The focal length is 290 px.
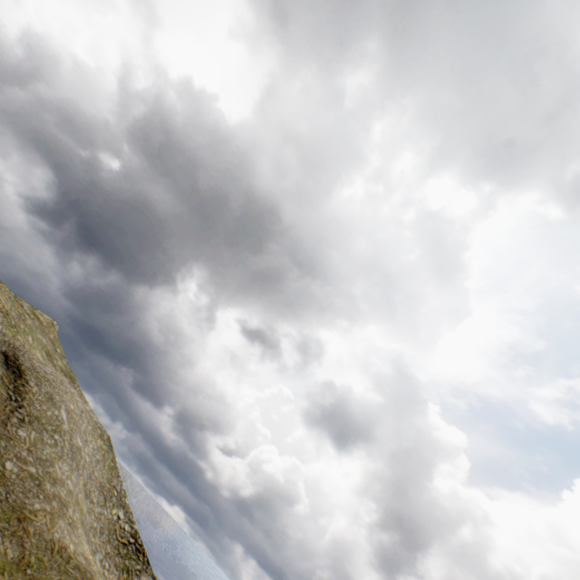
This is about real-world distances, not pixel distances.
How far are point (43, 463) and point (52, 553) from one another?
7.87 m

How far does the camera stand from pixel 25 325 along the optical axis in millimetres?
42688

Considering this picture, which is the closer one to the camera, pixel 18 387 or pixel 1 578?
pixel 1 578

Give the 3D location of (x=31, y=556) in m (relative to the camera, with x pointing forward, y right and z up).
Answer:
(17.16, -15.31, -15.79)

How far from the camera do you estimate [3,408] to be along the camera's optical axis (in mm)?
23719

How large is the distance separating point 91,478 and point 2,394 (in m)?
16.7

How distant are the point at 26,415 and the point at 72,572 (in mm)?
13802

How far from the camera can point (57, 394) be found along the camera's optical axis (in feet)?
103

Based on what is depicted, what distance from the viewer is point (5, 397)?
24.9m

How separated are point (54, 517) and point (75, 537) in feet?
9.13

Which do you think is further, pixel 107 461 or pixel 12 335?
pixel 107 461

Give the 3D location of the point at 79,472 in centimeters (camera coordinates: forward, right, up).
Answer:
(3023, -2197, -1904)

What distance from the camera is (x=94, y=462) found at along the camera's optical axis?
36.8m

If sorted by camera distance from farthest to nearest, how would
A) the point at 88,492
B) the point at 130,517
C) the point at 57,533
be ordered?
the point at 130,517
the point at 88,492
the point at 57,533

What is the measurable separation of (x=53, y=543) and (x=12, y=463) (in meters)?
6.37

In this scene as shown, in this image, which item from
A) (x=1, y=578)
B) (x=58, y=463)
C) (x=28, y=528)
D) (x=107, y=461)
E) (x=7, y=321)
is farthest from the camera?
(x=107, y=461)

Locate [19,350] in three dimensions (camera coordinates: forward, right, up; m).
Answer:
(32.00, -29.85, -6.65)

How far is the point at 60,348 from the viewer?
56219 millimetres

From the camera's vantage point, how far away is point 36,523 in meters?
19.0

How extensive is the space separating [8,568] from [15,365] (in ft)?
65.2

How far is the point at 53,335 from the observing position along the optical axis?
187 feet

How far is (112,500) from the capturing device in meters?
38.1

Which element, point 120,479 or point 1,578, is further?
point 120,479
